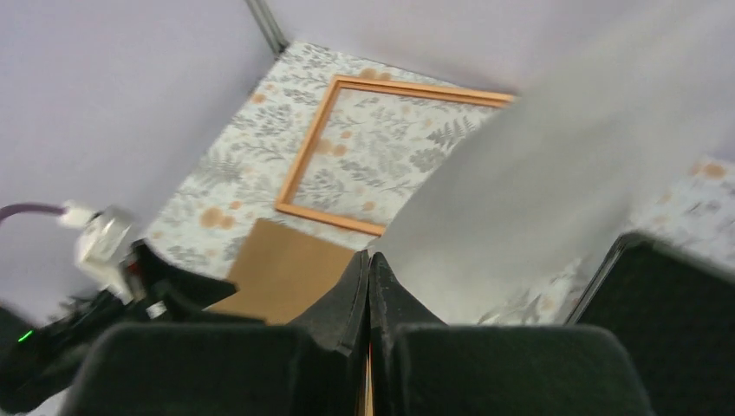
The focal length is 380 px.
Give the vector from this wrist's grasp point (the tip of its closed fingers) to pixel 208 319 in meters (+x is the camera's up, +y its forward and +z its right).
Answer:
(-0.075, 0.176, -0.141)

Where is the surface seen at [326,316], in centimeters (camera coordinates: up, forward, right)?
(-2.3, 8.1, -1.0)

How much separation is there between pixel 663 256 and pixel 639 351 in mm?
120

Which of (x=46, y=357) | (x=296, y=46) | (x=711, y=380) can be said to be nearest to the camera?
(x=46, y=357)

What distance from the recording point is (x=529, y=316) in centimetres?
56.0

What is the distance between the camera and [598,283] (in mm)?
431

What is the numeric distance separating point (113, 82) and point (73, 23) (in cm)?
10.4

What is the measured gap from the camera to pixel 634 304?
0.421m

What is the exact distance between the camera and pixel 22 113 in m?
0.567

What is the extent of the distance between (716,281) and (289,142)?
70.1cm

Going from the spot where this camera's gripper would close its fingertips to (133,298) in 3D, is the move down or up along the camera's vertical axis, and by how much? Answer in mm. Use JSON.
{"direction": "down", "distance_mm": 54}

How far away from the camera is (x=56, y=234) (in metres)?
0.672

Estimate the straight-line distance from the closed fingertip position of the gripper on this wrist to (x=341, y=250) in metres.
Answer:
0.518

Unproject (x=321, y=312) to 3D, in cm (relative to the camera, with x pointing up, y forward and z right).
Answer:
(-2.3, 8.5, -1.1)

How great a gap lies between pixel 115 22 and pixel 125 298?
552mm

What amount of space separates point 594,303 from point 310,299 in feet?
1.370

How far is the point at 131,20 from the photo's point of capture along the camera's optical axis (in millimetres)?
644

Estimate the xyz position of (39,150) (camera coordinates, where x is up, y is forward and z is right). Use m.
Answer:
(0.101, 0.602, -0.539)

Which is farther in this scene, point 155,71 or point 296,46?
point 296,46

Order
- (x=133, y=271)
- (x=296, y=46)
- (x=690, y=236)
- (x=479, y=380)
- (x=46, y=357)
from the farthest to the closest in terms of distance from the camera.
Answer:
(x=296, y=46) → (x=690, y=236) → (x=133, y=271) → (x=46, y=357) → (x=479, y=380)

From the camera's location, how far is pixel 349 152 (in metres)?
0.749

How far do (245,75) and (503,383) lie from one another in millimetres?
993

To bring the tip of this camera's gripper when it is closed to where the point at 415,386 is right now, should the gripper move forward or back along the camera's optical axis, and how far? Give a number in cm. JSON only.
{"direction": "back", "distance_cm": 11.8}

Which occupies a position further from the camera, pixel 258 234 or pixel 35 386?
pixel 258 234

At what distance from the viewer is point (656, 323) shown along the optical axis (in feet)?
1.364

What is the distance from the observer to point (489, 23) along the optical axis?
0.614 m

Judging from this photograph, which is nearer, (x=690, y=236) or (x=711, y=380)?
(x=711, y=380)
